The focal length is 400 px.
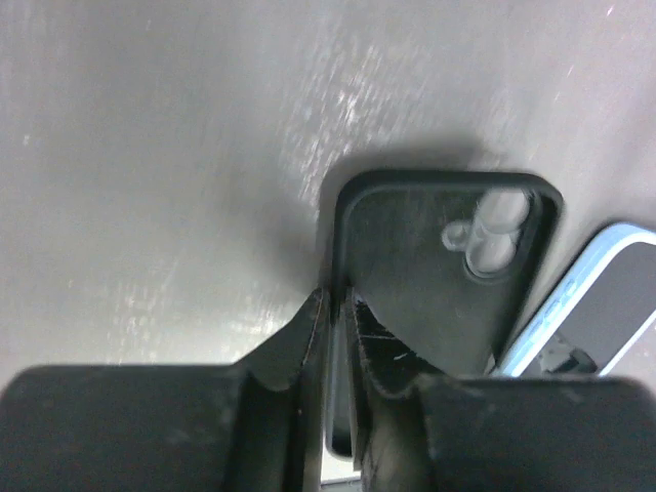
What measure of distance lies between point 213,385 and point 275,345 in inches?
2.20

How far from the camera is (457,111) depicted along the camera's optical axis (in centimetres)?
12.8

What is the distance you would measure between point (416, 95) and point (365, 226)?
0.04 metres

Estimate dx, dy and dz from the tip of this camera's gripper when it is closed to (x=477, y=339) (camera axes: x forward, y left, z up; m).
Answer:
(0.041, -0.067, -0.025)

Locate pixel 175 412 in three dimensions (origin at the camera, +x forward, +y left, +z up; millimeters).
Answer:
(32, 13, -13)

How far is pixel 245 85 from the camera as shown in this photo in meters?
0.10

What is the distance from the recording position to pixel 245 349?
0.15 m

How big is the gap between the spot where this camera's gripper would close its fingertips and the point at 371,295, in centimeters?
1.5

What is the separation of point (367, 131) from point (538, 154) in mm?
71

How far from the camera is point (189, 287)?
0.13m

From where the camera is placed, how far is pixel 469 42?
0.385 feet

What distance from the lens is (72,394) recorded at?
0.03 m

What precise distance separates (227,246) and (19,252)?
5.6 centimetres

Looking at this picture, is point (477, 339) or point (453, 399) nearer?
point (453, 399)

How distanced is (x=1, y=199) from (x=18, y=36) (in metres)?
0.04

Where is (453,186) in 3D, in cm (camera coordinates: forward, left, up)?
(13.7, -4.1, 2.1)

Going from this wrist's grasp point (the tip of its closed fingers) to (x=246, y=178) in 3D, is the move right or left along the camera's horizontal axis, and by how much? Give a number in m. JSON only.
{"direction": "left", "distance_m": 0.027}

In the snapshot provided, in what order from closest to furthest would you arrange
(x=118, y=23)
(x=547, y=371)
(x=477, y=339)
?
(x=118, y=23)
(x=477, y=339)
(x=547, y=371)

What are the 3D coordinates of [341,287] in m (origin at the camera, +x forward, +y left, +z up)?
(0.146, -0.003, -0.015)

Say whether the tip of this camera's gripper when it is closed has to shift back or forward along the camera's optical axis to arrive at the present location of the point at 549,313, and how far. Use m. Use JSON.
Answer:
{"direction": "forward", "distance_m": 0.045}

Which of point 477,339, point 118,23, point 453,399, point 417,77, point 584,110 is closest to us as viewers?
point 453,399

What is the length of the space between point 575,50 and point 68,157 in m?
0.15

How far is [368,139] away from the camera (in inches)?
4.88

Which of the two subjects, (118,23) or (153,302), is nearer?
(118,23)

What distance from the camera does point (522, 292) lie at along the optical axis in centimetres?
18.0

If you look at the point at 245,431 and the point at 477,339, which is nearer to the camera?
the point at 245,431

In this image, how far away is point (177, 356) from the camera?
0.15 metres
